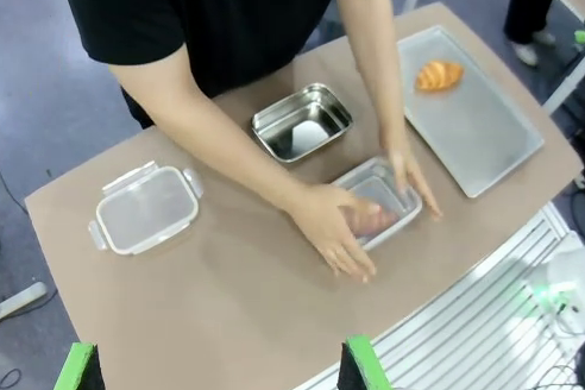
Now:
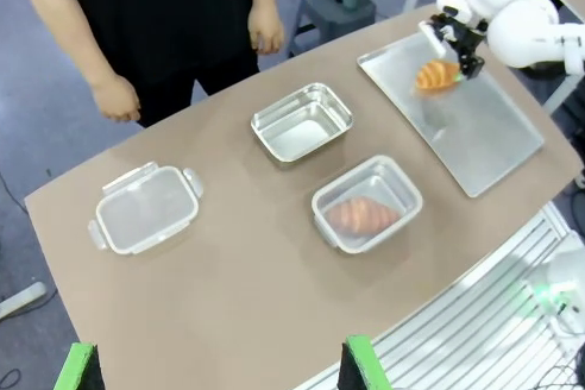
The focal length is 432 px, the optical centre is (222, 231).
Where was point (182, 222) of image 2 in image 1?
[182, 223]
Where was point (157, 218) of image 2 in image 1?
[157, 218]
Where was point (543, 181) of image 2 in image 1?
[543, 181]
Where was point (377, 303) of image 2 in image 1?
[377, 304]
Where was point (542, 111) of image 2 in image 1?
[542, 111]
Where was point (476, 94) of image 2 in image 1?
[476, 95]
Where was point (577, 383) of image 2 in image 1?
[576, 383]
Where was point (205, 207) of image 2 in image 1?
[205, 208]
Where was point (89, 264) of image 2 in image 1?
[90, 264]
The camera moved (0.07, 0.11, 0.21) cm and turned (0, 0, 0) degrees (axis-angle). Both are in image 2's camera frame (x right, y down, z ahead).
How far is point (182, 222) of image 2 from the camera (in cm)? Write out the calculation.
Same point in image 1: (182, 223)
Lens distortion: small
Corrected for the turn = (182, 223) rotated by (0, 0, 0) degrees = (182, 223)
Shift in y = 223 − 222 = 1 px, too small to triangulate
Depth by eye ≈ 80.0 cm
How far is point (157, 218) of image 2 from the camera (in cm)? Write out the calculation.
Same point in image 1: (157, 218)
Lens distortion: small
Corrected for the turn = (157, 218) rotated by (0, 0, 0) degrees = (157, 218)
Shift in x = 157 − 157 = 0 px, too small to triangulate
Depth by eye ≈ 82.3 cm
